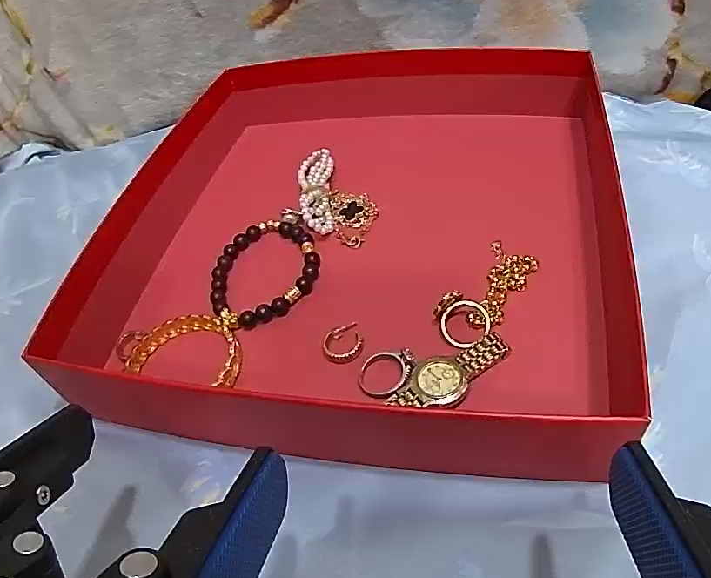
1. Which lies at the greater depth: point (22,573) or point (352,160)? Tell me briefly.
Of point (22,573) and point (352,160), the more distant from the viewpoint is point (352,160).
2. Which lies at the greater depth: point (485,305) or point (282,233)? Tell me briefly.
Of point (485,305) and point (282,233), the more distant from the viewpoint is point (282,233).
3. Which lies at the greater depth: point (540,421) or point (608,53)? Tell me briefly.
Of point (540,421) and point (608,53), the more distant from the viewpoint is point (608,53).
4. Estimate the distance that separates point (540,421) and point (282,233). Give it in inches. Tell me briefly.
Taking depth into account, point (540,421) and point (282,233) are 7.2 inches apart.
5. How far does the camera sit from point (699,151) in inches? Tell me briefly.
Point (699,151) has a depth from the camera of 10.5 inches.
